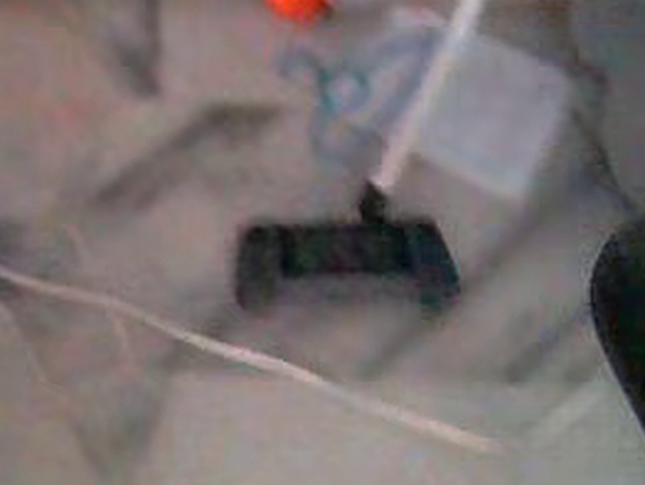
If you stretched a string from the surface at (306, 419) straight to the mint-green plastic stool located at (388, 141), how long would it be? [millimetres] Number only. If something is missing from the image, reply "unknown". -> unknown
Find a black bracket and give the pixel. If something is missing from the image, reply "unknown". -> (345, 259)
